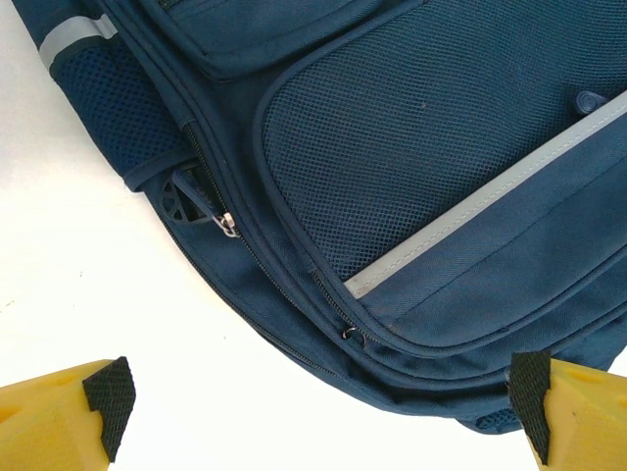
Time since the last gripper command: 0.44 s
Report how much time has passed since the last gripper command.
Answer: 0.44 s have passed since the last gripper command.
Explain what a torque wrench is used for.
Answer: A torque wrench is used to tighten bolts or nuts to a specific torque.
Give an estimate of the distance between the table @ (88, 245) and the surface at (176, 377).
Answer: approximately 3.6 in
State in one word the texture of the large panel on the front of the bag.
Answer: mesh
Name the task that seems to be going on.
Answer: handling a backpack's zipper
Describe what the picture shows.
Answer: A navy blue backpack with zippers, mesh panels and grey strips lies on a white surface, with two yellow and black gripper fingers at the bottom corners.
